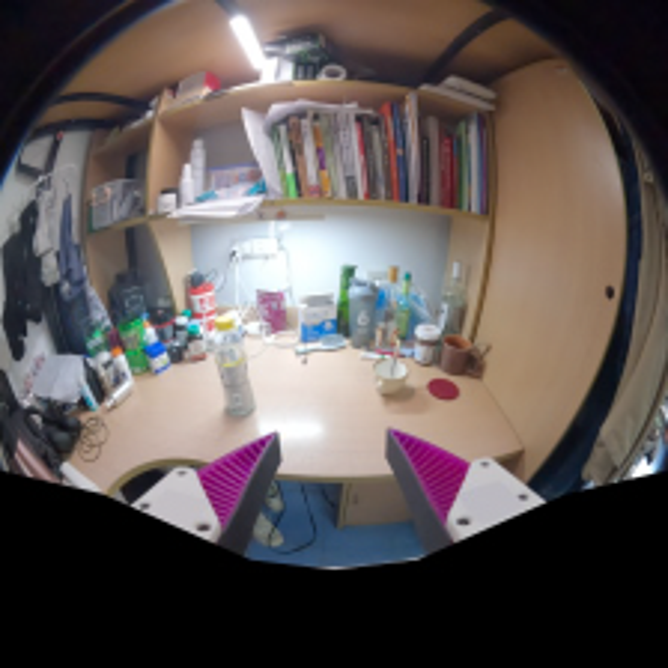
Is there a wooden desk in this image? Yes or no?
yes
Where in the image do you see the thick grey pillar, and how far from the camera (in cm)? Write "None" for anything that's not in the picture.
None
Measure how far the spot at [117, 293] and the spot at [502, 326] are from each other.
128.4cm
